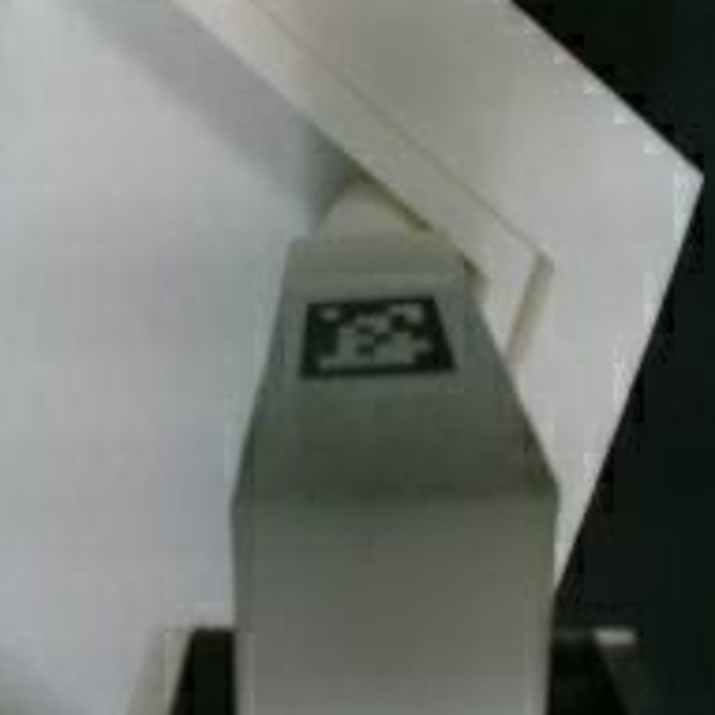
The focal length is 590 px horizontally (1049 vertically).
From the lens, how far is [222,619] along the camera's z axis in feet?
0.548

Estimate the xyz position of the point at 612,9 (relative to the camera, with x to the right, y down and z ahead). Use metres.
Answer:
(0.057, -0.044, 0.134)

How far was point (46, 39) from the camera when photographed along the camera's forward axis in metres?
0.145

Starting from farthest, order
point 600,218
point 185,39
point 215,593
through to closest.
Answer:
1. point 215,593
2. point 185,39
3. point 600,218

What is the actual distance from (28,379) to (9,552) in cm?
3.2

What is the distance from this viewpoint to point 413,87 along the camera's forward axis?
0.115m

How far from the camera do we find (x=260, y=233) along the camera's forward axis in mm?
148

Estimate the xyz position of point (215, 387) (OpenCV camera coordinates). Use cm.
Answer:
(-3.8, 0.4, 15.6)

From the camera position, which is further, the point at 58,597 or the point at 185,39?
the point at 58,597

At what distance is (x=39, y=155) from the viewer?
0.491ft

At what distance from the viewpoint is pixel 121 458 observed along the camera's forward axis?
16.2 centimetres

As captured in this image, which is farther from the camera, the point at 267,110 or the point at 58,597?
the point at 58,597

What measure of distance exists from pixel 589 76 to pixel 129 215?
10.9 cm

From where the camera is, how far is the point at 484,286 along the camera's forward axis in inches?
4.72

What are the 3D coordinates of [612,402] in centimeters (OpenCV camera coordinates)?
(5.2, 0.5, 12.1)

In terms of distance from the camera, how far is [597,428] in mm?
122

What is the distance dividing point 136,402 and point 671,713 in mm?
151

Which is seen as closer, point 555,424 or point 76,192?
point 555,424

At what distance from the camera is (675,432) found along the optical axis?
147mm

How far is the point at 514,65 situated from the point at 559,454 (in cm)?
4.6

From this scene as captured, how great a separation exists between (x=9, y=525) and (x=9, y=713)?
0.036m

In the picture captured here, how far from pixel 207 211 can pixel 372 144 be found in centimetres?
5.1

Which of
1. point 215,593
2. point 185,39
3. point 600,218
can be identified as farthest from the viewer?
point 215,593
